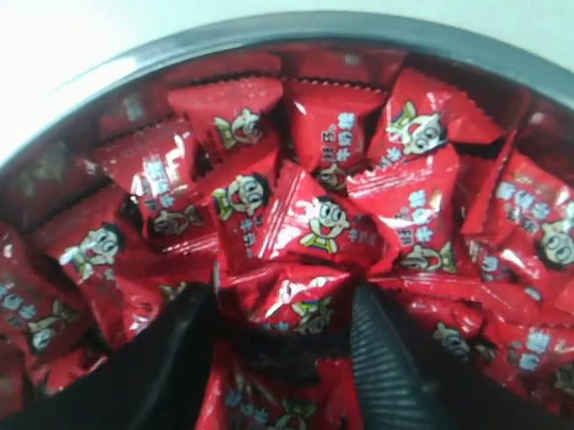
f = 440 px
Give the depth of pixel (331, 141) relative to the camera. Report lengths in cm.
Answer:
12.3 cm
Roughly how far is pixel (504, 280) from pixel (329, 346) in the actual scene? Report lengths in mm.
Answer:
48 mm
